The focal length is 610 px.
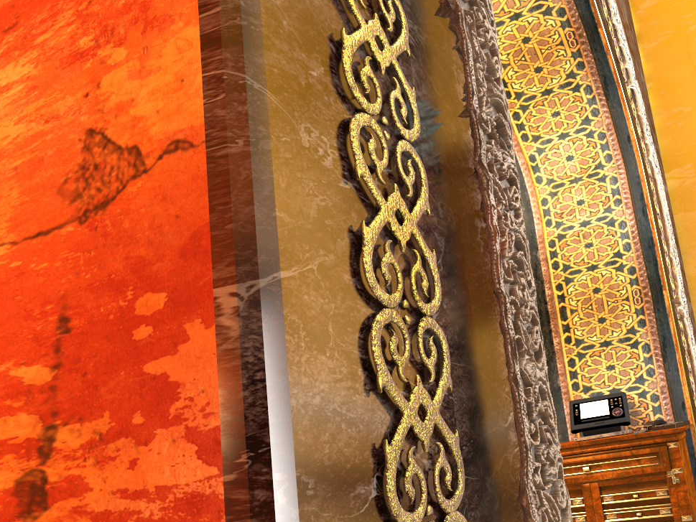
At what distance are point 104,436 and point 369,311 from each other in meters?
0.38

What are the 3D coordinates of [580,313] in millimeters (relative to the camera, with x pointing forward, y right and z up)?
(4757, 1881, -419)

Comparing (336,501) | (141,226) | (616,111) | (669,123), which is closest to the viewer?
(336,501)

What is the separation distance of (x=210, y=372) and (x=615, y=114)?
467cm

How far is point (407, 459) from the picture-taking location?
3.04 ft

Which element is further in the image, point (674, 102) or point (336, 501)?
point (674, 102)

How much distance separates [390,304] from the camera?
3.27 ft

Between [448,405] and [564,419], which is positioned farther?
[564,419]

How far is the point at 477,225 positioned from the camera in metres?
1.41

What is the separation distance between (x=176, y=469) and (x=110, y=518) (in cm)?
13

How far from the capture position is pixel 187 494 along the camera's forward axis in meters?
0.77

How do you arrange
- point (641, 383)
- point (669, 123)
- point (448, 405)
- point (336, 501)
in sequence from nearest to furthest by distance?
point (336, 501), point (448, 405), point (641, 383), point (669, 123)

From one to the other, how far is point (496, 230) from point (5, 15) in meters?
0.92

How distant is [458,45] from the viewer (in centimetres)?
137

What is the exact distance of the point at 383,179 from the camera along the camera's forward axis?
111cm

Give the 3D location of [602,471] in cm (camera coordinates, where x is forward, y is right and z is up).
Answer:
(401, 181, -150)

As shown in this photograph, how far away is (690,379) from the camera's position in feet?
14.4

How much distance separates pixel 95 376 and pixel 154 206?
0.24 m

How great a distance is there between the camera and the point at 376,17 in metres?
1.21

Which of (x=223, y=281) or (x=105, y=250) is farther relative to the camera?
(x=105, y=250)

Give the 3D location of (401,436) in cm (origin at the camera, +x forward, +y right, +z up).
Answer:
(92, 8, -27)

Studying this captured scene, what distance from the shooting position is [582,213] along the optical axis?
16.1 ft

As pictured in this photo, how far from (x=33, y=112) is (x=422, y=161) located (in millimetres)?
639
